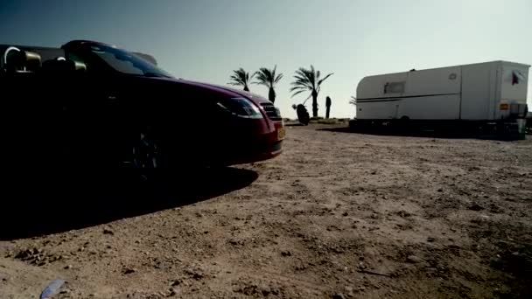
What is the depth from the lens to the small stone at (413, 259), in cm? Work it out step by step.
Opposite edges: (406, 257), (422, 261)
Real size across the line of sight: about 10.5 cm
Apparent size = sqrt((422 - 406)^2 + (261 - 257)^2) = 16 px
Focal length: about 300 px
Depth = focal length * real size / apparent size = 300 * 10.5 / 16 = 196.9 cm
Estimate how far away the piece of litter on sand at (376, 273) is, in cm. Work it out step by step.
Opposite edges: (358, 270), (391, 276)
Real size across the line of sight: about 19.4 cm
Apparent size = sqrt((391 - 358)^2 + (276 - 270)^2) = 34 px
Depth = focal length * real size / apparent size = 300 * 19.4 / 34 = 171.2 cm
